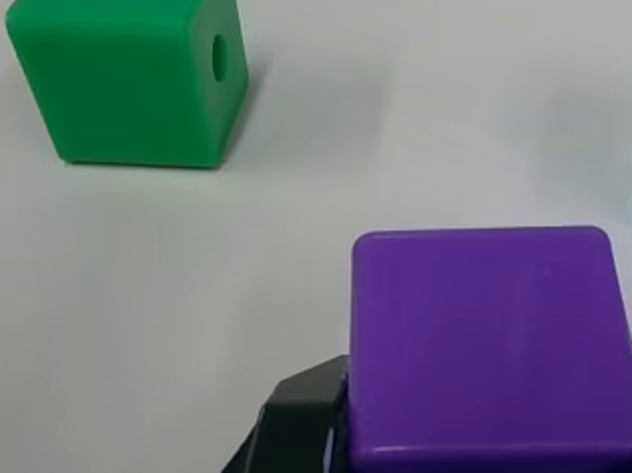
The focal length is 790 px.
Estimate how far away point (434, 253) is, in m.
0.086
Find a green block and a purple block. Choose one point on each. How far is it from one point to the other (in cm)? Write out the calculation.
Green block: pixel (127, 27), depth ≈ 12.5 cm
Purple block: pixel (496, 407), depth ≈ 7.3 cm
Gap in the image plane ≈ 7.6 cm
Depth gap = 12.5 − 7.3 = 5.2 cm
Distance = √(gap in the image plane² + depth gap²) = √(7.6² + 5.2²) = 9.2 cm
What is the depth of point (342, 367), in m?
0.087
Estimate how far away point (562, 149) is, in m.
0.148
